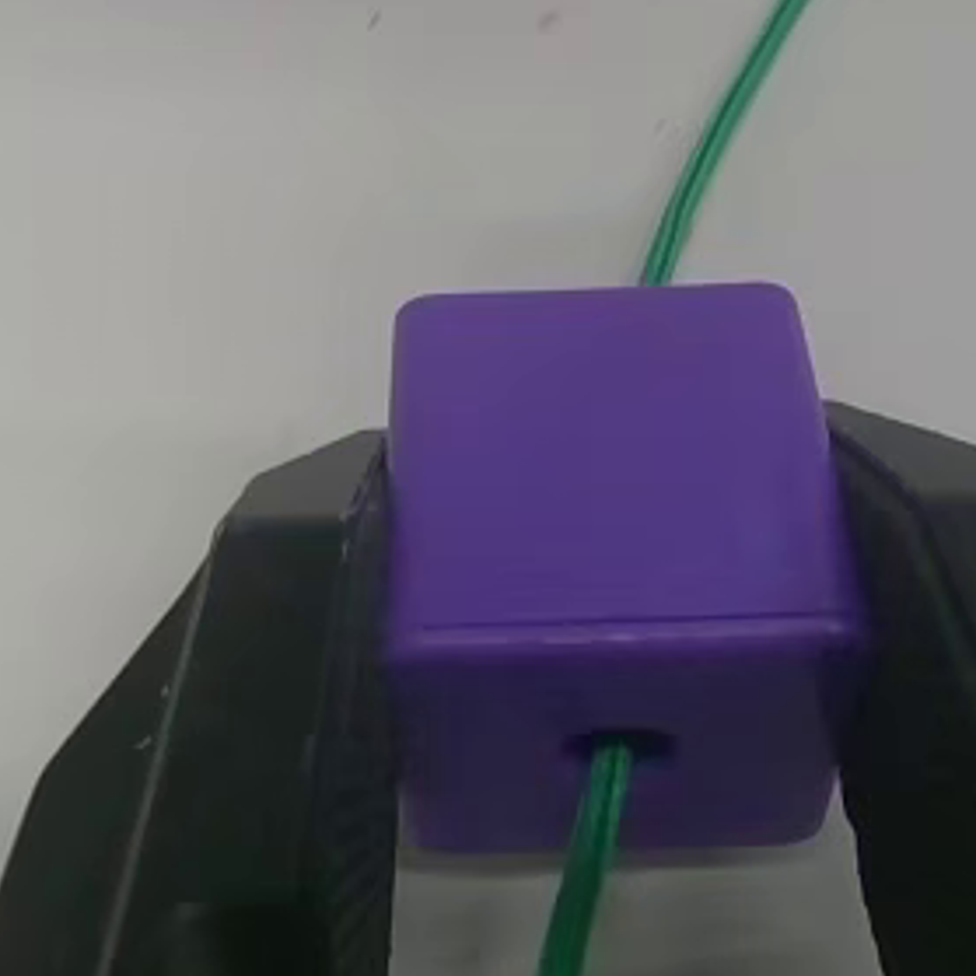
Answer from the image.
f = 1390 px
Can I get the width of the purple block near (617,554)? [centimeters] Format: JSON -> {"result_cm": 2.7}
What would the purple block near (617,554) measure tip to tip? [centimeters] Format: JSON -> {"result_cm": 3.8}
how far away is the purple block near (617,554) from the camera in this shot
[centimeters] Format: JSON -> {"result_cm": 8.2}
